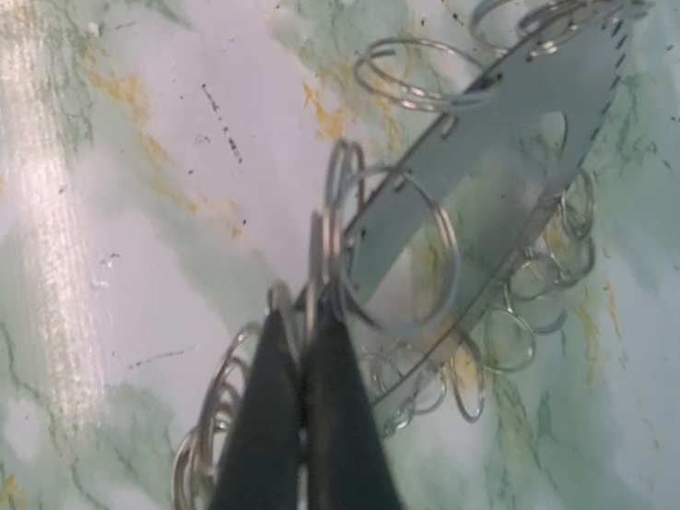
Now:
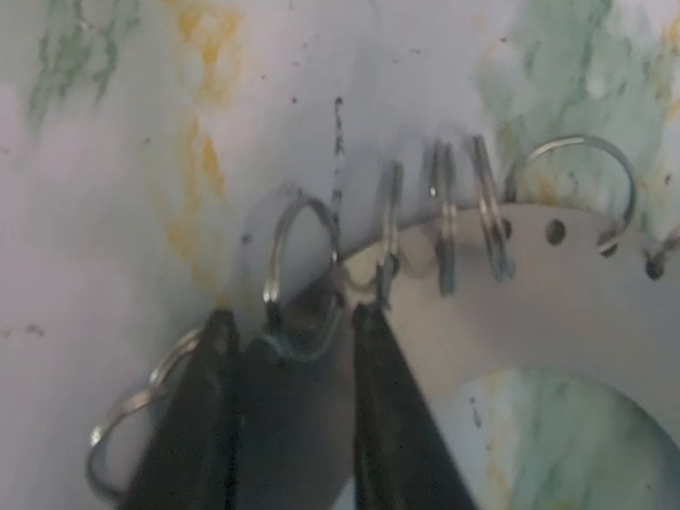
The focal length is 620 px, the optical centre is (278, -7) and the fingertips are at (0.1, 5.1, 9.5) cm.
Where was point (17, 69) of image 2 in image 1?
[53, 150]
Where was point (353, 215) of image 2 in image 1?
[238, 134]
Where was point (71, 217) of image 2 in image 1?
[106, 201]
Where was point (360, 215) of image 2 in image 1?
[243, 133]
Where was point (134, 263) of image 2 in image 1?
[144, 208]
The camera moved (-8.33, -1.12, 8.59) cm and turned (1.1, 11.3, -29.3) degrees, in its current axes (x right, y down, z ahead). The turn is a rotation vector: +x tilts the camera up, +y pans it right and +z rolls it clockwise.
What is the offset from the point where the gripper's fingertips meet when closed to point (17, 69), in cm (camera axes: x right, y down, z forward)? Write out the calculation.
In image 1: (53, 150)
Lens distortion: small
Corrected for the turn = (53, 150) rotated by (-1.1, -11.3, 29.3) degrees = (-154, 2)
Disparity in x = -154 - 17 = -171 px
Pixels from centre = -154 - 278 = -432 px
Depth = (focal length * move right - pixels from centre * move ahead) / disparity = (620 * (-8.33) - (-432) * 8.59) / (-171) = (-5164.6 - (-3710.88)) / (-171) = -1453.72 / (-171) = 8.5 cm
Right of the camera = (x - centre x) * depth / focal length = (17 - 278) * 8.5 / 620 = -3.6 cm
Down from the camera = (y - centre y) * depth / focal length = (69 - (-7)) * 8.5 / 620 = 1.0 cm
Offset = (right, down, depth) - fingertips = (-3.6, 1.0, 8.5) - (0.1, 5.1, 9.5) = (-3.7, -4.1, -1.0) cm
Between the fingers? no
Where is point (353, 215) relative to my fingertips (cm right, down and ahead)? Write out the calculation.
In image 1: (238, 134)
Lens distortion: small
Corrected for the turn = (238, 134) rotated by (-1.1, -11.3, 29.3) degrees = (46, 81)
Disparity in x = 46 - 353 = -307 px
Pixels from centre = 46 - 278 = -232 px
Depth = (focal length * move right - pixels from centre * move ahead) / disparity = (620 * (-8.33) - (-232) * 8.59) / (-307) = (-5164.6 - (-1992.88)) / (-307) = -3171.72 / (-307) = 10.3 cm
Right of the camera: about 1.2 cm
Down from the camera: about 3.4 cm
Offset = (right, down, depth) - fingertips = (1.2, 3.4, 10.3) - (0.1, 5.1, 9.5) = (1.1, -1.7, 0.8) cm
Between the fingers? maybe
